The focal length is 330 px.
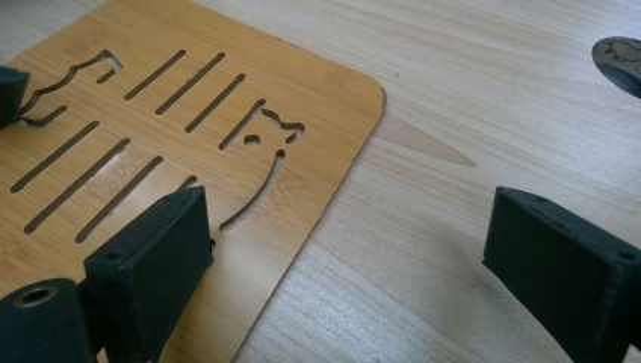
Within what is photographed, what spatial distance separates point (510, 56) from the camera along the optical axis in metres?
0.161

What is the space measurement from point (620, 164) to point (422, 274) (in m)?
0.101

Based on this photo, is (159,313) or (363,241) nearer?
(159,313)

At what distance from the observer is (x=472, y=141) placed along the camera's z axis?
132 millimetres

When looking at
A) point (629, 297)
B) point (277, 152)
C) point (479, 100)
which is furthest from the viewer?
point (479, 100)

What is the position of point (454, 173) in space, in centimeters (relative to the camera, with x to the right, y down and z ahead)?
(5.1, -0.3, 12.3)

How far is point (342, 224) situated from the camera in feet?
0.358

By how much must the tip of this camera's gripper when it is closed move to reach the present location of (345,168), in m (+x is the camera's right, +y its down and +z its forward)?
(0.001, -0.013, 0.006)

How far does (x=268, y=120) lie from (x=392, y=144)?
4.9 cm

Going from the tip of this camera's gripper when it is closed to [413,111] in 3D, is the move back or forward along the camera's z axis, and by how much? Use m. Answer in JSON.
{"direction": "forward", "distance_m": 0.025}

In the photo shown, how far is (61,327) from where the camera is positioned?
49 millimetres

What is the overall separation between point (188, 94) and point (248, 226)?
62mm

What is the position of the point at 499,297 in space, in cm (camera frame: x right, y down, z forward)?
(5.6, 3.6, 10.1)

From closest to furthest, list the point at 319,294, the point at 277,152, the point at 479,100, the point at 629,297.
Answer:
the point at 629,297, the point at 319,294, the point at 277,152, the point at 479,100

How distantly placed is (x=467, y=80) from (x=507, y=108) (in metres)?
0.021

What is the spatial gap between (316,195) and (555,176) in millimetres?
94

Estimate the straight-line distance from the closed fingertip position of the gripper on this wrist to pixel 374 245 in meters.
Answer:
0.016

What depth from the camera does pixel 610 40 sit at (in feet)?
0.573

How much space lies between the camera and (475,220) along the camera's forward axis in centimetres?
11.4

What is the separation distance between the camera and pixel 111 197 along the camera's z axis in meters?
0.107

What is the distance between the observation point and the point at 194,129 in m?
0.122

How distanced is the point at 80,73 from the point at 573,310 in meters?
0.176

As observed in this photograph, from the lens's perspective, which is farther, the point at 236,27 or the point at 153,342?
the point at 236,27

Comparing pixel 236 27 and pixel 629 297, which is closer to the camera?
pixel 629 297

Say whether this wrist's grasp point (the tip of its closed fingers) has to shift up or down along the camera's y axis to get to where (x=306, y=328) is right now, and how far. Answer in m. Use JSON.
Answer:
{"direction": "down", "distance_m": 0.033}

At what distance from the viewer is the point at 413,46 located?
0.159 m

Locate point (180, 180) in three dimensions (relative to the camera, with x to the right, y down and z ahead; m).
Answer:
(-0.048, 0.000, 0.112)
